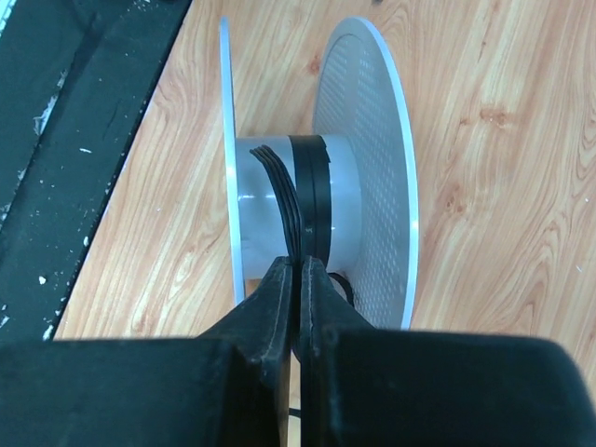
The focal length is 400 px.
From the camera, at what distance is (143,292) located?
31.8 centimetres

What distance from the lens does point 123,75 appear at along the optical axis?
31.7cm

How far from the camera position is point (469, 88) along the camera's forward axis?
1.180 ft

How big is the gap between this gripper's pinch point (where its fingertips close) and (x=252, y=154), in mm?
62

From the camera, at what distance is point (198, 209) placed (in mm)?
325

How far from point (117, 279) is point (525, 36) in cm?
42.0

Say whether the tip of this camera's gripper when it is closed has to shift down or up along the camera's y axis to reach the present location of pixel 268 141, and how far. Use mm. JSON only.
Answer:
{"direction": "up", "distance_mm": 61}

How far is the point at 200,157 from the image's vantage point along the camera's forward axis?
326 mm

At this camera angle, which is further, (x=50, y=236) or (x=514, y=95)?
(x=514, y=95)

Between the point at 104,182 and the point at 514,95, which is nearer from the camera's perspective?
the point at 104,182

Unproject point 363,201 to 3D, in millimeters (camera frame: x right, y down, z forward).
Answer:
(32, -11, 197)

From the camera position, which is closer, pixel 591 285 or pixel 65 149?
pixel 65 149

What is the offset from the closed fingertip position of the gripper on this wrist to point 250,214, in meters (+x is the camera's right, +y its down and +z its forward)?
(-0.015, -0.021, 0.033)

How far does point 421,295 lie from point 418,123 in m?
0.151

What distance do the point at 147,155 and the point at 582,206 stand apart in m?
0.393

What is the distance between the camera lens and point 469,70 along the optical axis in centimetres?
36.0

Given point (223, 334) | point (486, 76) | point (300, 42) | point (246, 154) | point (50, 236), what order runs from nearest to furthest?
1. point (223, 334)
2. point (246, 154)
3. point (50, 236)
4. point (300, 42)
5. point (486, 76)

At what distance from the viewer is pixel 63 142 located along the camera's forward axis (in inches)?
12.15

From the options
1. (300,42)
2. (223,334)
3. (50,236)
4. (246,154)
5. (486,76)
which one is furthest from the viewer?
(486,76)

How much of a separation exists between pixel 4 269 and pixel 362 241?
277 mm

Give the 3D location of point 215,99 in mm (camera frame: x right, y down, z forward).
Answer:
(-68, -103, 329)

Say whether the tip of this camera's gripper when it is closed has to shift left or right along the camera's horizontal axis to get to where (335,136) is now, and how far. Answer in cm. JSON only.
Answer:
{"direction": "right", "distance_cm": 2.8}

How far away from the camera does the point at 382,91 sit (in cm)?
16.7

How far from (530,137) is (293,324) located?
0.360 metres

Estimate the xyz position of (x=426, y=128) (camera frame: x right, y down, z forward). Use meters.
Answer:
(0.113, -0.084, 0.353)

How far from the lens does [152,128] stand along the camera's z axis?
32.1 centimetres

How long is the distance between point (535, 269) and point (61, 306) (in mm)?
406
